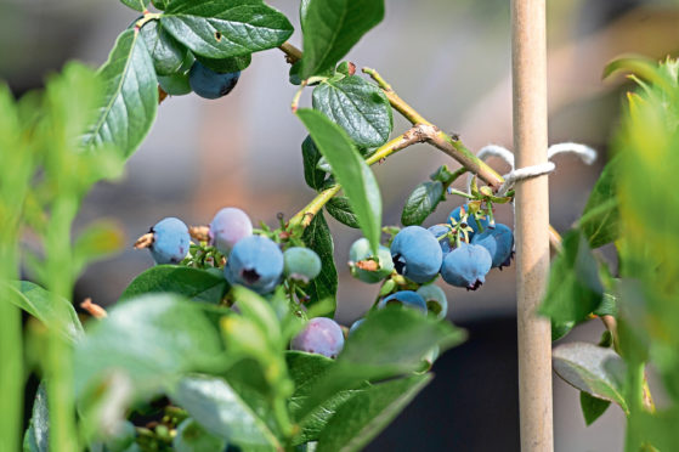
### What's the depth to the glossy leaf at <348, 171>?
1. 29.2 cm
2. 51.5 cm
1

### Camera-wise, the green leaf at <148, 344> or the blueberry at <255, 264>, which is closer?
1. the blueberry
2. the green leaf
2

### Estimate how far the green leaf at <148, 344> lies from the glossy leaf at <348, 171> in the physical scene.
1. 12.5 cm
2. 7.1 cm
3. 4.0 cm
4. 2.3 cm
2

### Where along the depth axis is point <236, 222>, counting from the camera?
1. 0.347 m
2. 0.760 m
1

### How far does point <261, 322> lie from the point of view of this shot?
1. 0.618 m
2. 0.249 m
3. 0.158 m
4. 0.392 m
2

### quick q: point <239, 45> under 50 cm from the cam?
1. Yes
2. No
1

